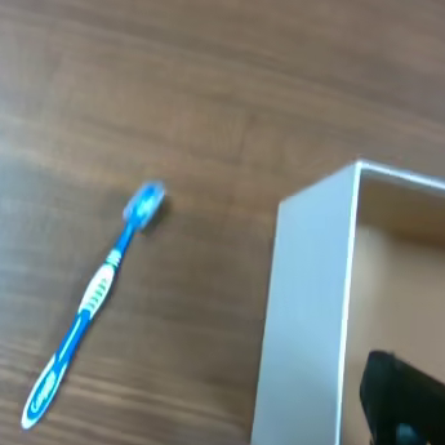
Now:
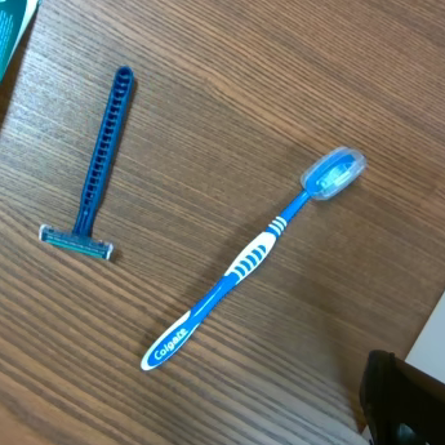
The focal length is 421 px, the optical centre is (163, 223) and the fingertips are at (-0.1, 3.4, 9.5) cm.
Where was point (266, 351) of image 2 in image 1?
[138, 374]
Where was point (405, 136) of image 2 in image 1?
[197, 166]
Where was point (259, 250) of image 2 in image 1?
[102, 283]
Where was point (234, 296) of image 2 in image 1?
[93, 330]
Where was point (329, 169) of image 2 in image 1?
[140, 201]
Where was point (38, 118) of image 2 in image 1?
out of view
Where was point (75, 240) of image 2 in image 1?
out of view
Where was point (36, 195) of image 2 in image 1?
out of view
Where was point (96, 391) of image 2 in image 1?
out of view
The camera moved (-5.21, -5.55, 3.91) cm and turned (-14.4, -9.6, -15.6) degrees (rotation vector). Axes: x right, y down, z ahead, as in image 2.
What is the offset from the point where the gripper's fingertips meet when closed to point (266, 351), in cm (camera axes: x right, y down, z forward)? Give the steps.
Same point in image 1: (138, 374)
Lens distortion: small
With the camera's turn undone = (138, 374) rotated by (14.4, 9.6, 15.6) degrees = (184, 261)
Parallax in y = 261 - 351 = -90 px
Pixels from centre = 261 - 223 = 38 px
Depth = (focal length × move down - pixels from centre × move ahead) / parallax = (421 × (-5.55) - 38 × 3.91) / (-90) = (-2336.55 - 148.58) / (-90) = -2485.13 / (-90) = 27.6 cm
Right of the camera = (x - centre x) × depth / focal length = (266 - 163) × 27.6 / 421 = 6.8 cm
Down from the camera = (y - centre y) × depth / focal length = (351 - 223) × 27.6 / 421 = 8.4 cm
Offset = (right, down, depth) - fingertips = (6.8, 8.4, 27.6) - (-0.1, 3.4, 9.5) = (6.9, 5.0, 18.1) cm
Between the fingers? no
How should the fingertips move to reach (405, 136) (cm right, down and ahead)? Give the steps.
Same point in image 1: (197, 166)
Lens distortion: small
With the camera's turn undone = (197, 166) rotated by (14.4, 9.6, 15.6) degrees = (305, 72)
Parallax in x = 305 - 405 = -100 px
Pixels from centre = 305 - 163 = 142 px
Depth = (focal length × move right - pixels from centre × move ahead) / parallax = (421 × (-5.21) - 142 × 3.91) / (-100) = (-2193.41 - 555.22) / (-100) = -2748.63 / (-100) = 27.5 cm
Right of the camera ≈ 16.1 cm
Down from the camera ≈ -5.7 cm
Offset = (right, down, depth) - fingertips = (16.1, -5.7, 27.5) - (-0.1, 3.4, 9.5) = (16.2, -9.1, 18.0) cm
Between the fingers? no
